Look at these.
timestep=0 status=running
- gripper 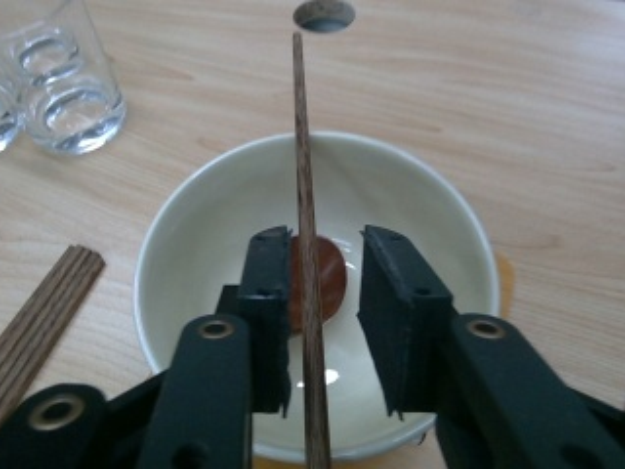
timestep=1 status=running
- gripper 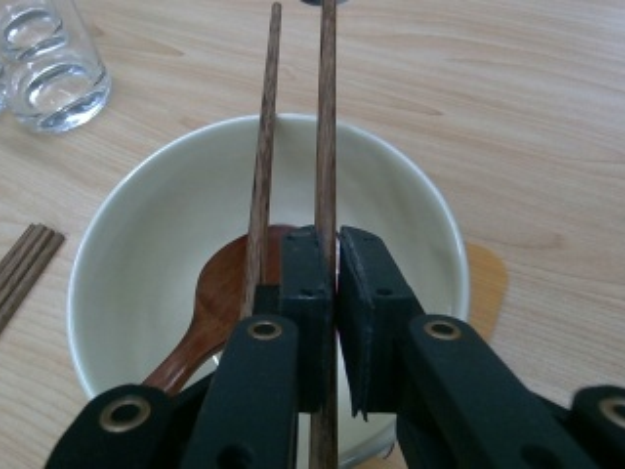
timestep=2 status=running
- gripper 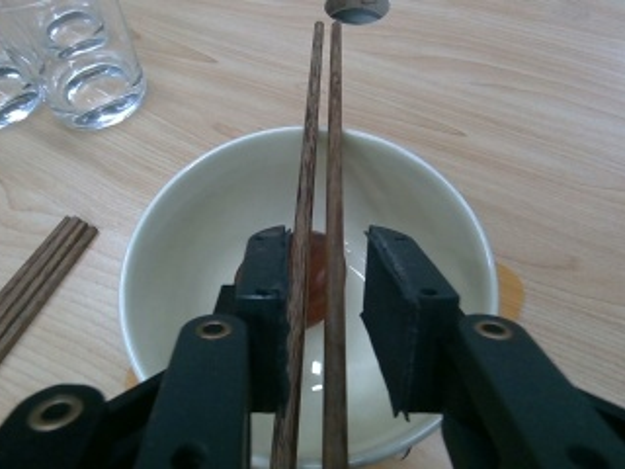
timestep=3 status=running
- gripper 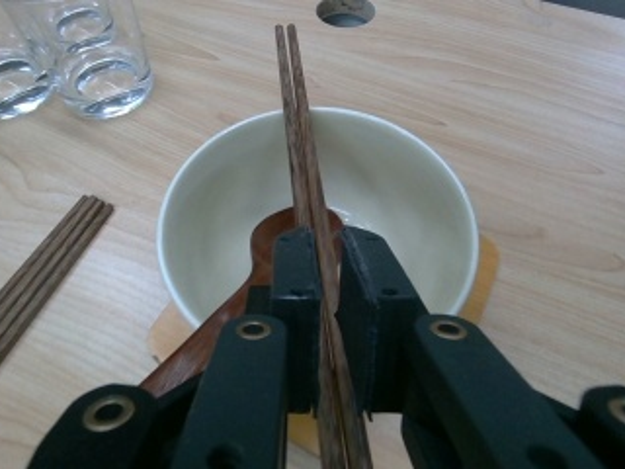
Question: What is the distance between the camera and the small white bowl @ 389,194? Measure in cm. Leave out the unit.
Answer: 20.2

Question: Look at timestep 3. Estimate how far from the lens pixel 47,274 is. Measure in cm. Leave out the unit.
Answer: 21.8

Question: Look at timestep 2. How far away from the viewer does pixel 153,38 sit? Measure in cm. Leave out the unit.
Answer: 31.5

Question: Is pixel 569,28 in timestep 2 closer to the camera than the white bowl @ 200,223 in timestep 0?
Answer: no

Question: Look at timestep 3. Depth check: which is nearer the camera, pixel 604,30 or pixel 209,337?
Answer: pixel 209,337

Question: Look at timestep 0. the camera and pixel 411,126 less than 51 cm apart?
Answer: yes

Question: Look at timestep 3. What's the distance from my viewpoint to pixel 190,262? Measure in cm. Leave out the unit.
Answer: 17.0

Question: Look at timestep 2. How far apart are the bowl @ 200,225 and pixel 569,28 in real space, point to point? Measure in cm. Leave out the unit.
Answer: 30.0

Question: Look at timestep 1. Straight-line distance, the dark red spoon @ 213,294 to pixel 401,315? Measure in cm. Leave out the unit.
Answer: 8.5

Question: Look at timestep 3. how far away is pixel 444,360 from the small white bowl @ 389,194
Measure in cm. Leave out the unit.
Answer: 14.4

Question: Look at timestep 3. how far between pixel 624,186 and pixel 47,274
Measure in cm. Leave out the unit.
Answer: 33.4

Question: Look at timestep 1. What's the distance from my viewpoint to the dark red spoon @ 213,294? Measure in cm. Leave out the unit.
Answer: 14.6

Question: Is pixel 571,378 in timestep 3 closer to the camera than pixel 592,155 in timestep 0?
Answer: yes

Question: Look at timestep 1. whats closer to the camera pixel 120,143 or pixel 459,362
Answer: pixel 459,362

